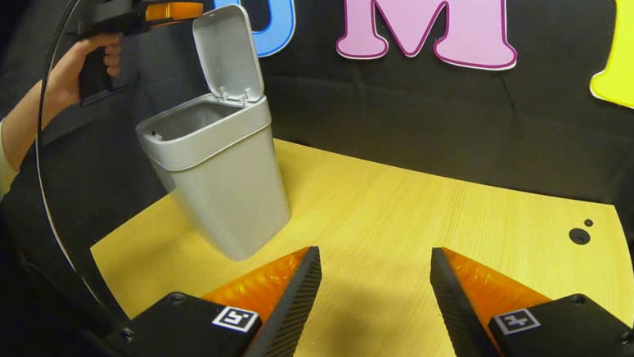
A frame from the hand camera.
<question>What's the distance to the point at (175, 242) from the camera position (cm)? Round it.</question>
<answer>55 cm</answer>
<question>Tell me how far it is between the black cloth wall at pixel (415, 117) and the grey garbage bin at pixel (221, 183). In cm, please. Round it.</question>
<answer>42 cm</answer>
<question>Looking at this photo, is the black cloth wall at pixel (415, 117) or the grey garbage bin at pixel (221, 183) farther from where the picture was taken?</question>
<answer>The black cloth wall</answer>
<question>I want to know how far the point at (273, 62) is from the point at (343, 267). In cm, please. Round it.</question>
<answer>58 cm</answer>
<question>Tell me if the point at (273, 62) is nearer to the camera than 95 cm. Answer yes or no.</question>
<answer>Yes</answer>
